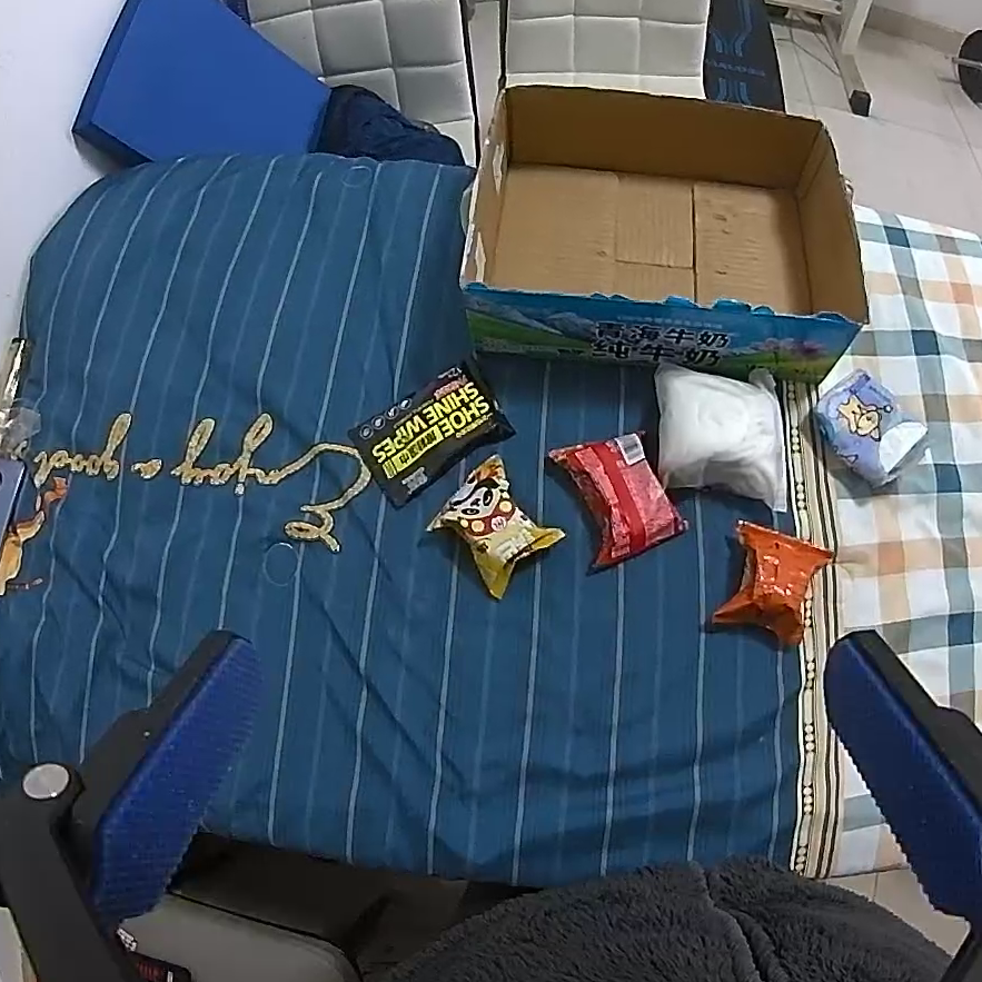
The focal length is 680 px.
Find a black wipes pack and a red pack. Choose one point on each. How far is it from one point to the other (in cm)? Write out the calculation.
Black wipes pack: at (433, 434), depth ≈ 57.7 cm
Red pack: at (618, 501), depth ≈ 53.5 cm
Difference across the image ≈ 16.2 cm
Depth difference = 57.7 - 53.5 = 4.2 cm
Straight-line distance = √(difference across the image² + depth difference²) = √(16.2² + 4.2²) = 16.7 cm
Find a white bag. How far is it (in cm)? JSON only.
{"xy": [718, 434], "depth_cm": 53.5}
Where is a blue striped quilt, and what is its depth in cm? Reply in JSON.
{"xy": [182, 345], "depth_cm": 60.3}
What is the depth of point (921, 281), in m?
0.658
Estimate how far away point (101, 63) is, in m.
0.635
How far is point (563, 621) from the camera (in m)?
0.525
